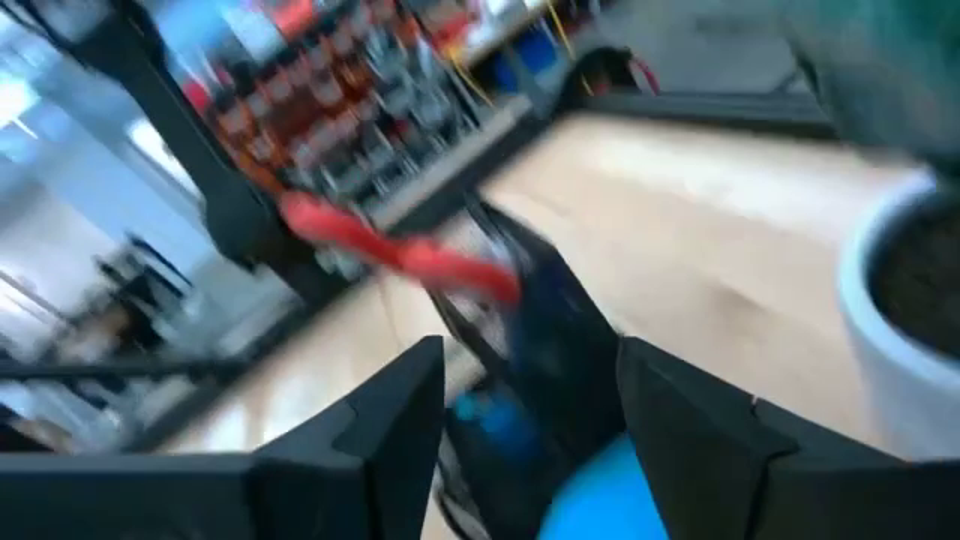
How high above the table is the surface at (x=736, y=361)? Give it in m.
It's 0.000m up.
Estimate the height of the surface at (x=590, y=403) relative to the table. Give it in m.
It's 0.040m up.
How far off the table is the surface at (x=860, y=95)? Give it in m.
It's 0.135m up.
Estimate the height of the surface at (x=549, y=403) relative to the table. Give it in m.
Its height is 0.048m.
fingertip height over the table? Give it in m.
I'd estimate 0.132m.
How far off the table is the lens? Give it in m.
It's 0.202m up.
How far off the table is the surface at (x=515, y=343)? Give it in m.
Its height is 0.084m.
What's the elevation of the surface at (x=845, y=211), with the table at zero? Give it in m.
Its height is 0.000m.
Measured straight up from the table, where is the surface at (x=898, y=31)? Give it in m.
Its height is 0.148m.
